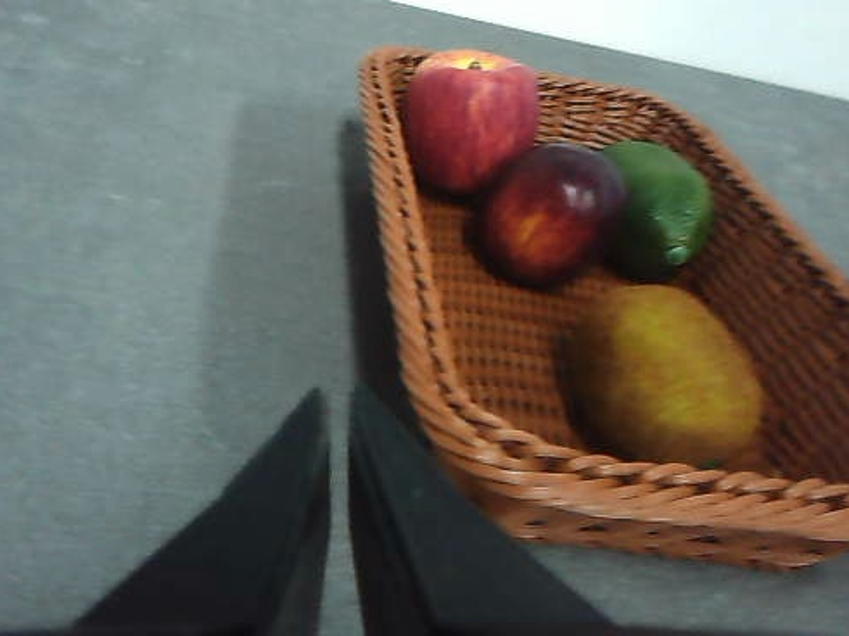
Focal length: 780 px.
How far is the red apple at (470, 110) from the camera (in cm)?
39.0
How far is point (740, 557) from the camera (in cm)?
25.9
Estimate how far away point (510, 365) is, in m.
0.310
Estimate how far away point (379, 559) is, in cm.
9.4
